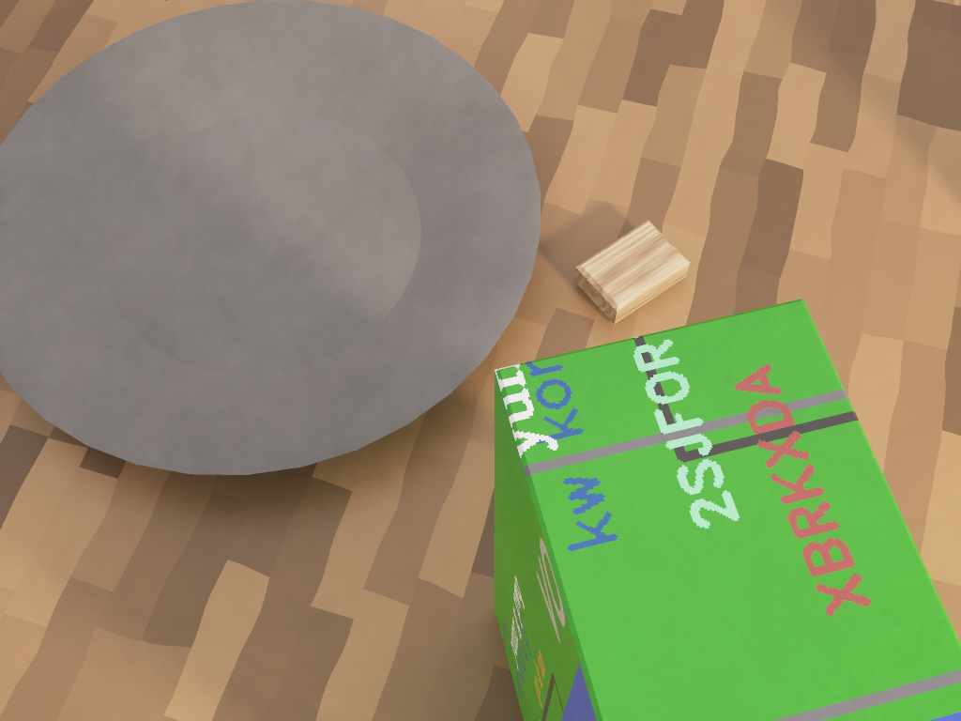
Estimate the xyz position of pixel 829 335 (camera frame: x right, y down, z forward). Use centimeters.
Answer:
(12.3, -0.9, 38.8)

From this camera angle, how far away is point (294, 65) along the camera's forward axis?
0.43m

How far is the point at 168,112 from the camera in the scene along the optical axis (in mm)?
428

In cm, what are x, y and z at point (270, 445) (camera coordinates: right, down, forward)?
(-6.7, 2.7, 35.1)

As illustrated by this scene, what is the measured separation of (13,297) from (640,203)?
22.8 cm

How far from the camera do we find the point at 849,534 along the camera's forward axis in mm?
183

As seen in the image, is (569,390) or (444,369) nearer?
(569,390)

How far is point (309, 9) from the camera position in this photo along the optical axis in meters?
0.44

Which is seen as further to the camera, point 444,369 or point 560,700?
point 444,369

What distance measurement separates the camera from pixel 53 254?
395 millimetres

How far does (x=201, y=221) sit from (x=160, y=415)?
0.278 feet

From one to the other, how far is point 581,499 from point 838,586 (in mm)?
44

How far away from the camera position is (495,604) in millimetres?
331

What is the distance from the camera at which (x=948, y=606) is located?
13.48 inches

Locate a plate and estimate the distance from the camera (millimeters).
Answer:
(259, 237), 405 millimeters

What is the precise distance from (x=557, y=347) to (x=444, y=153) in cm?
8.9

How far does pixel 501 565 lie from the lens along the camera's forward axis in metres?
0.28

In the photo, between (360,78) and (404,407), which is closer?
(404,407)
